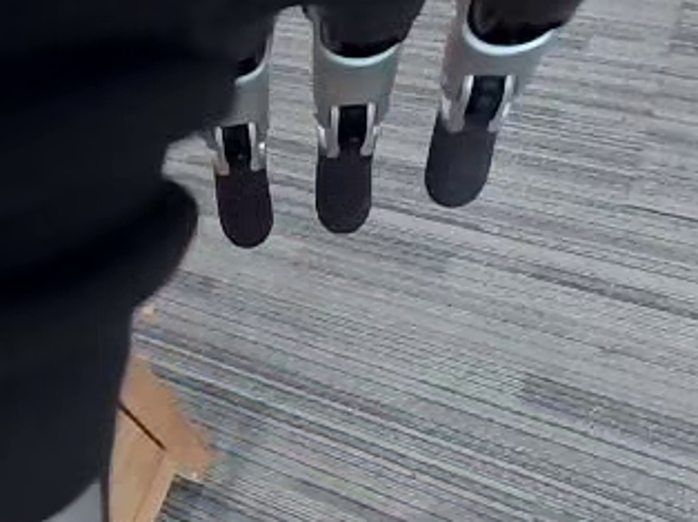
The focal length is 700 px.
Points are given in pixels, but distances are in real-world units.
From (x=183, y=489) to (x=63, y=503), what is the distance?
0.63 meters

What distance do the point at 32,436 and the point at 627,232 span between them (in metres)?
0.79

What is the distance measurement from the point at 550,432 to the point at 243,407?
0.28 m

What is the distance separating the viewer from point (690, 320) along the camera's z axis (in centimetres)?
73.3

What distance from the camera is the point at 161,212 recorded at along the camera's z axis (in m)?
0.06

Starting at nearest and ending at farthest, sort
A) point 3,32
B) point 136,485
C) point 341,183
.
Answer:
point 3,32 < point 341,183 < point 136,485

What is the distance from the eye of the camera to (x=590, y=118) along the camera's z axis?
0.85m

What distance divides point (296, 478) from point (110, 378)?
62.6 centimetres

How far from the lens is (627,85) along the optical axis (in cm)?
87.4

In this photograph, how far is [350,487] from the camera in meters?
0.65

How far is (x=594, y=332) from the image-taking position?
2.390ft

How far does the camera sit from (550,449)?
67.1 centimetres

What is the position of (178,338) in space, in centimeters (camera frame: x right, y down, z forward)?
(-18.0, 8.2, 72.8)

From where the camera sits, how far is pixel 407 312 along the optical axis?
0.74m

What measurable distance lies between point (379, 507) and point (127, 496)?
23.1 cm

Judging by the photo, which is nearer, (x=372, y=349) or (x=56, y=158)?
(x=56, y=158)

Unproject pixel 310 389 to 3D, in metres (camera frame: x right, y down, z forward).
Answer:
(-0.038, 0.129, 0.699)

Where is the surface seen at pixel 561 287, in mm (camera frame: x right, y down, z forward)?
(203, 30, 752)

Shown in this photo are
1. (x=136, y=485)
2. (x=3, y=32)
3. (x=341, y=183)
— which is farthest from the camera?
(x=136, y=485)

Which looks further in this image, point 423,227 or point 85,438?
point 423,227

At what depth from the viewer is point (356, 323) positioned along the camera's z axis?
735mm
